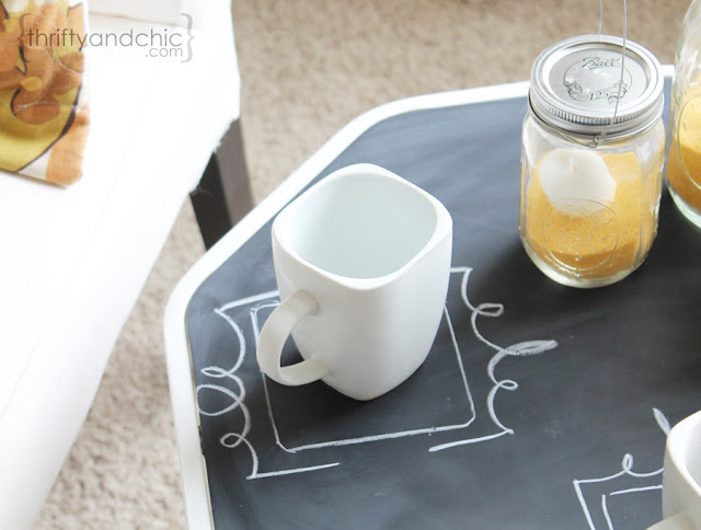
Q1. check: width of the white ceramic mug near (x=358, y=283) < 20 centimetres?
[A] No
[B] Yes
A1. [B] Yes

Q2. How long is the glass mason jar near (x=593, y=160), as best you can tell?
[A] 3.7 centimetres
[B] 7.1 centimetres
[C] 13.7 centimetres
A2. [C] 13.7 centimetres

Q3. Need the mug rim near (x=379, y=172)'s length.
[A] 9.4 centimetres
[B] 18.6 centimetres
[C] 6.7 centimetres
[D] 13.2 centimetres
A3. [A] 9.4 centimetres

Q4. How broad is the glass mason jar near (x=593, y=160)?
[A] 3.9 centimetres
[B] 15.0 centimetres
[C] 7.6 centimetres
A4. [C] 7.6 centimetres

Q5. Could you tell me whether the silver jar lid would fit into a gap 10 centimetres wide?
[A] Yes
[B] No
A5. [A] Yes

